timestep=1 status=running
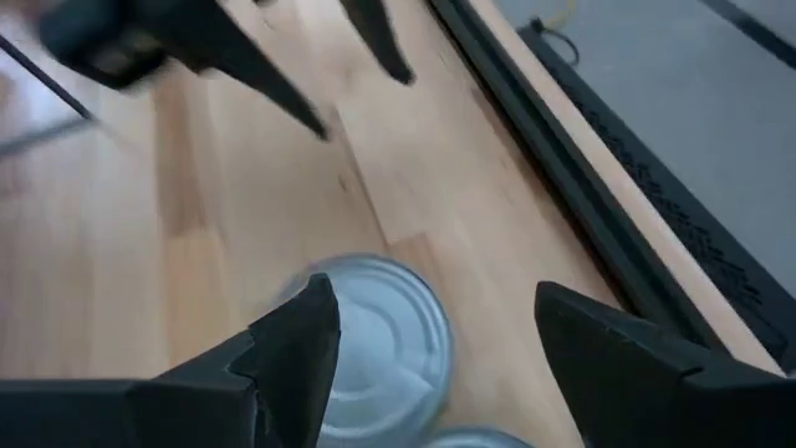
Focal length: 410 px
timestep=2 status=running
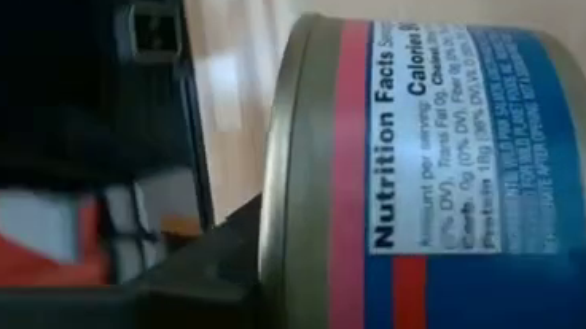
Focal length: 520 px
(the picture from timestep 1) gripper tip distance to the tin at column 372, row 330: 7.6 centimetres.
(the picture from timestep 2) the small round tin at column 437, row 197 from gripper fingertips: 4.5 centimetres.
